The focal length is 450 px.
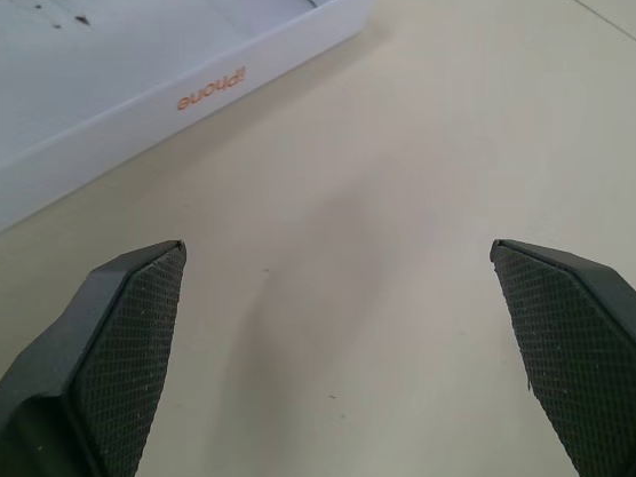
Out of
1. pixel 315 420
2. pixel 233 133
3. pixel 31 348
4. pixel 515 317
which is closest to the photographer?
pixel 31 348

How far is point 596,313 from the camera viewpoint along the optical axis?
0.225ft

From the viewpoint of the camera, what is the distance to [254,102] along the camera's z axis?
0.18m

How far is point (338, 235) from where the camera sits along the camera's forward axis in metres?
0.16

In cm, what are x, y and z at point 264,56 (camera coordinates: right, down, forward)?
(-2.0, -7.0, 17.0)

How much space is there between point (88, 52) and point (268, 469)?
0.17 meters

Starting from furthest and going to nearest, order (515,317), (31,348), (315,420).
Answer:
(315,420)
(515,317)
(31,348)

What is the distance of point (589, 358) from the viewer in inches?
2.79

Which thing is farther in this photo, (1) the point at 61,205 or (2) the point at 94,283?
(1) the point at 61,205

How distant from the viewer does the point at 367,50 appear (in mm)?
215

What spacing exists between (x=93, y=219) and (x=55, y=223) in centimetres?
1.1

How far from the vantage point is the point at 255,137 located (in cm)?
17.3

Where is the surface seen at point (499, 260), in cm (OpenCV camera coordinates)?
(4.0, 0.5, 10.2)

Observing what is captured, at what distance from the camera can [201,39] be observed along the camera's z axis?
192 millimetres

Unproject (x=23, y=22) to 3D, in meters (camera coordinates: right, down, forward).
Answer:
(-0.119, -0.087, 0.173)

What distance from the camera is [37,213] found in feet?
0.46

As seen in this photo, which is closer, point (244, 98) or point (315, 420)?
point (315, 420)

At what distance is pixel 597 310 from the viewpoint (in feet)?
0.23

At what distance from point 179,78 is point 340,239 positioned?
0.08m

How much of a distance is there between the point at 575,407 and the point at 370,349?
0.07 metres

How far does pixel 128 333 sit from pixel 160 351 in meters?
0.02

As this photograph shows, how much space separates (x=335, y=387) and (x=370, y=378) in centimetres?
1.1

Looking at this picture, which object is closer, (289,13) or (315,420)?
(315,420)
